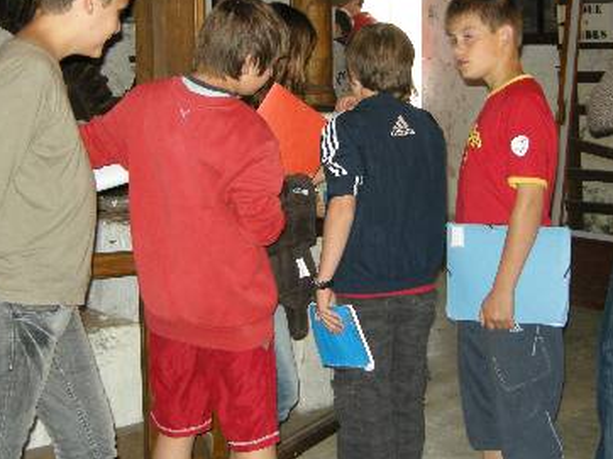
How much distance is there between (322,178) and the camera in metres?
3.21

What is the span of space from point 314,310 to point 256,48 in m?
0.82

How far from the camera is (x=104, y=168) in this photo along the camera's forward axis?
112 inches

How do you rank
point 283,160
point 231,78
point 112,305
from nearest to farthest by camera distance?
point 231,78 < point 283,160 < point 112,305

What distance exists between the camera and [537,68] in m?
8.29

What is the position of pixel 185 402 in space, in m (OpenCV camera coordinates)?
(-0.31, 0.44, 2.78)

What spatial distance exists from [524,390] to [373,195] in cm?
66

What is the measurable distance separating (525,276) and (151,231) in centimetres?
98

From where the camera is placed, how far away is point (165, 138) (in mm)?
2562

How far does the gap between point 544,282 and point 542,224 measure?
20 cm

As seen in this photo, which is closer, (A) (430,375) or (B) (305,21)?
(B) (305,21)

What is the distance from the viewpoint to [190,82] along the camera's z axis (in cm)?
260

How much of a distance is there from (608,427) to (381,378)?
73 centimetres

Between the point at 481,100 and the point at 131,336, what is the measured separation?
5.45 meters

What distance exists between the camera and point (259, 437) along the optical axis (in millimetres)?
2706

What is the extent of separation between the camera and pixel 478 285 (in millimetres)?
2932

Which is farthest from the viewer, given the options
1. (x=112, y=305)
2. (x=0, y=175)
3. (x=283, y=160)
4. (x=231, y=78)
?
(x=112, y=305)

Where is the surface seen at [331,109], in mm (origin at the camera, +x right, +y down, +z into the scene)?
(110, -539, 4854)

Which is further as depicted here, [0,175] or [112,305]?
[112,305]

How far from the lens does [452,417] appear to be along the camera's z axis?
14.5 feet

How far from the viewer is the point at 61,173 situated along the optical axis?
2.30 meters

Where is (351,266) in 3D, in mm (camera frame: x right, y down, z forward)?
(123, 101, 2972)

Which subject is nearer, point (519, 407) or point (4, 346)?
point (4, 346)
